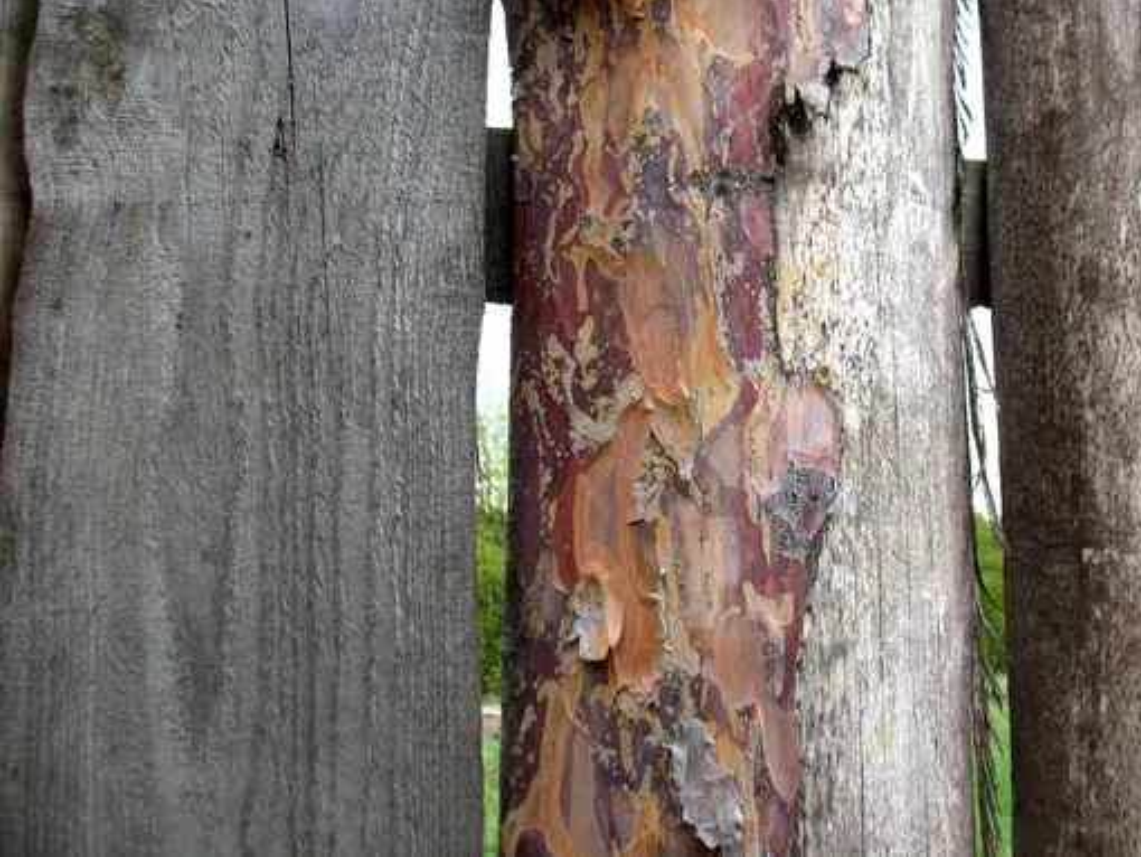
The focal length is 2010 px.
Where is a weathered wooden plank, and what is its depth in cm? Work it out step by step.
Pixel: (974, 231)
Opposite edges: (969, 162), (978, 307)
Apparent size = sqrt((978 - 969)**2 + (307 - 162)**2) = 145 px
Real size ~ 5.0 cm
Depth = focal length * real size / apparent size = 2010 * 5.0 / 145 = 69.3 cm
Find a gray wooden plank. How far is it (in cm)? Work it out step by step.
Pixel: (500, 218)
Opposite edges: (500, 130), (500, 303)
Apparent size = 303 - 130 = 173 px
Real size ~ 5.5 cm
Depth = focal length * real size / apparent size = 2010 * 5.5 / 173 = 63.9 cm
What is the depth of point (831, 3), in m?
0.637
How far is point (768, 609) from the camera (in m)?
0.615
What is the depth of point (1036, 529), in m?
0.672
